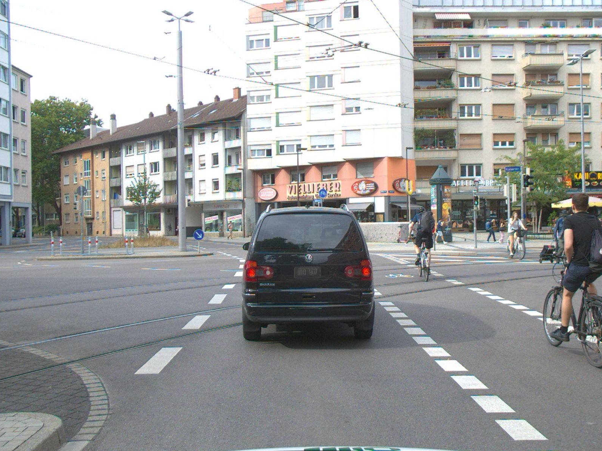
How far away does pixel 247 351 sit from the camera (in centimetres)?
729

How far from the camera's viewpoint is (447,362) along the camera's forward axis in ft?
22.5

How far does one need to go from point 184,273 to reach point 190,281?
2.87 m

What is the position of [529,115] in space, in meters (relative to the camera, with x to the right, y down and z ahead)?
(21.84, -10.03, 57.20)

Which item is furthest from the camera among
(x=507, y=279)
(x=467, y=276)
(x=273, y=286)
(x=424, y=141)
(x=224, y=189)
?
(x=224, y=189)

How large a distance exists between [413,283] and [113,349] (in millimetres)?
8922

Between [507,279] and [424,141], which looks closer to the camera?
[507,279]

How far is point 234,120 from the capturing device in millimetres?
67344

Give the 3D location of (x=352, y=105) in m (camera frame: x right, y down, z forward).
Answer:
(4.71, -10.45, 55.49)

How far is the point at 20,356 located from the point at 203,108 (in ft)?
247

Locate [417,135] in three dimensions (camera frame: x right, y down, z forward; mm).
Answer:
(11601, -8547, 59960)

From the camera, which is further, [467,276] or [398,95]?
[398,95]

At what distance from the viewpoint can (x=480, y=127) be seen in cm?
5846

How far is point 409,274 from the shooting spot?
684 inches

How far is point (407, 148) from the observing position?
4860 centimetres

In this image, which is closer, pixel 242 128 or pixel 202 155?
pixel 242 128

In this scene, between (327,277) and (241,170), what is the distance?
6043 cm

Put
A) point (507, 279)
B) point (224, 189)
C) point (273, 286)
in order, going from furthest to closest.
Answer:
point (224, 189)
point (507, 279)
point (273, 286)

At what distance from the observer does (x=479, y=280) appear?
50.2ft

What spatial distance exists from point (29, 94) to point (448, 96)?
133 feet

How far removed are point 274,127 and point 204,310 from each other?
2141 inches

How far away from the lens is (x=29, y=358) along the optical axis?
7312 mm

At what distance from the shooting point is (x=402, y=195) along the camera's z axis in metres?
56.1
